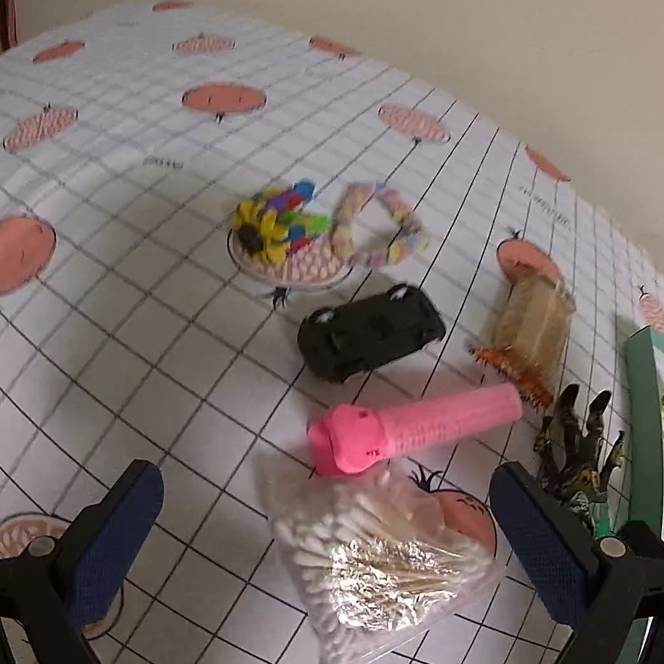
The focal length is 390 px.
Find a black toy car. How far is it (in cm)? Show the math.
Location: (370, 334)
Edge pixels: (356, 299), (383, 365)
Size in pixels = √((383 - 356)² + (365 - 299)²) = 71 px
Physical size ≈ 3.4 cm
Depth = focal length × physical size / size in pixels = 390 × 3.4 / 71 = 18.7 cm
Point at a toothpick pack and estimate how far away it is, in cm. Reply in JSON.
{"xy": [525, 331], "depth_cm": 20.4}
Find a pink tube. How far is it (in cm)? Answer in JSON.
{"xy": [415, 425], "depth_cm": 16.0}
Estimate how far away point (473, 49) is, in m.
0.323
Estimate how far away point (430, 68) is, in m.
0.360
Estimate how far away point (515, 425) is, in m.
0.203
